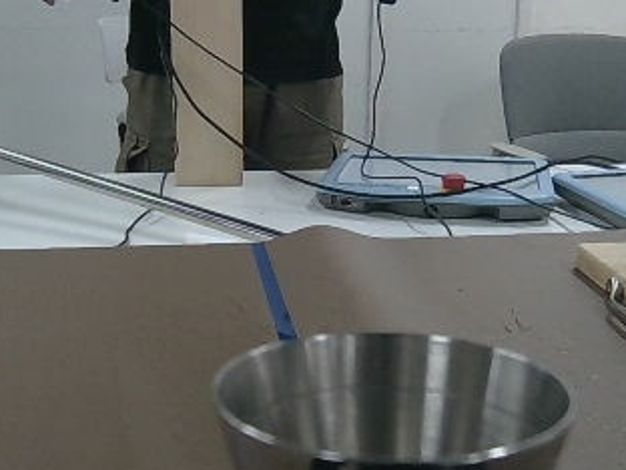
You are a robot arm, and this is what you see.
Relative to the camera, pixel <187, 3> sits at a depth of 48.0 in.
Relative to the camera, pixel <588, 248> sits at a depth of 25.0 in.
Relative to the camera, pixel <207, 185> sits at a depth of 50.7 in.
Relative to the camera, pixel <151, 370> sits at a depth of 18.9 in.
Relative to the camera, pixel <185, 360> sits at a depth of 19.4 in.
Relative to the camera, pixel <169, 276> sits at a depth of 24.4 in.
